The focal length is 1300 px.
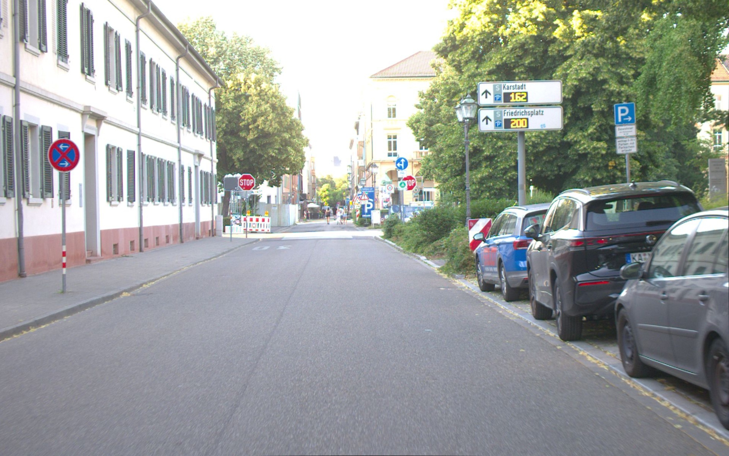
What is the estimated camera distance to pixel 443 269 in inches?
1180

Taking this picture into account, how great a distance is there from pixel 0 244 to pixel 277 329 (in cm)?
1038

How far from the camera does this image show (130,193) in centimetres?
3928

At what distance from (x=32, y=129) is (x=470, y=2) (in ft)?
132

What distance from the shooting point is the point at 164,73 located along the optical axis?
46.7m

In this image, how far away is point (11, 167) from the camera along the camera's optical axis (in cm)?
2579

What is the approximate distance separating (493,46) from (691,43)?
31784mm

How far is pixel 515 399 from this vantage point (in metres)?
10.2

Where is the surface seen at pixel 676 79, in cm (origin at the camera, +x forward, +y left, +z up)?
(3084, -746, 339)

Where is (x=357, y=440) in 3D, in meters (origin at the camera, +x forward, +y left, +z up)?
(8.30, 0.03, -1.38)

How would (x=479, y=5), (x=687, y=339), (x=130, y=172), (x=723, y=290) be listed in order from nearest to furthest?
1. (x=723, y=290)
2. (x=687, y=339)
3. (x=130, y=172)
4. (x=479, y=5)

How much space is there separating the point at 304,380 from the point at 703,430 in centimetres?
365

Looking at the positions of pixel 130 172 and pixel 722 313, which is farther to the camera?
pixel 130 172

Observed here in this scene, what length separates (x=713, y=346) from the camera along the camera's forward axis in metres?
8.88

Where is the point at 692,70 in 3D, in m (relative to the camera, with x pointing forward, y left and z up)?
(29.33, -7.45, 3.43)

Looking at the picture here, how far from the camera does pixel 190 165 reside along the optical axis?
54446 mm

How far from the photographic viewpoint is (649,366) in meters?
10.9

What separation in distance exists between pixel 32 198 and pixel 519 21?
118 ft

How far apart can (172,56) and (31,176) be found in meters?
23.2

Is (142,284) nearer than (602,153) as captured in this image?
Yes

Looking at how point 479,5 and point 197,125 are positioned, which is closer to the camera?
point 197,125

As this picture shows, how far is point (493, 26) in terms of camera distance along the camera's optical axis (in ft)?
193

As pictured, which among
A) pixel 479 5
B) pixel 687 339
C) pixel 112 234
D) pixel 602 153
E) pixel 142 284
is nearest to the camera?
pixel 687 339
